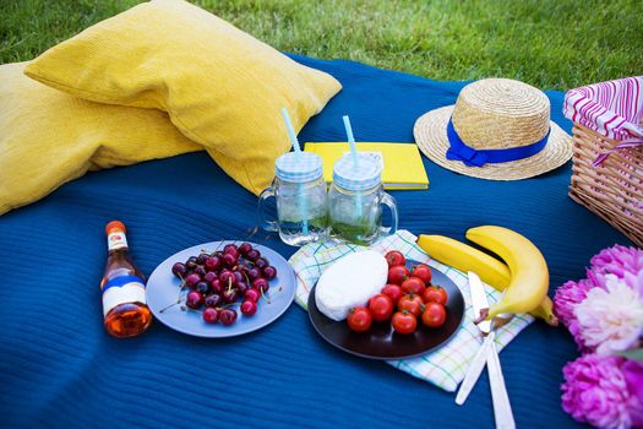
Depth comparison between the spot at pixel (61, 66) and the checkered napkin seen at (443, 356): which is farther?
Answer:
The spot at pixel (61, 66)
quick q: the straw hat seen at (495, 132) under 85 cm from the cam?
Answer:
Nope
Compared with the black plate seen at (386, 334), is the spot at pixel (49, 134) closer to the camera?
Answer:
Nope
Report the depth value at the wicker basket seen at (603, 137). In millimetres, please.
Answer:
1328 mm
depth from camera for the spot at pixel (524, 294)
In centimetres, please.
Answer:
118.6 cm
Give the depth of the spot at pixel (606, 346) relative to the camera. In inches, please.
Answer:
43.1 in
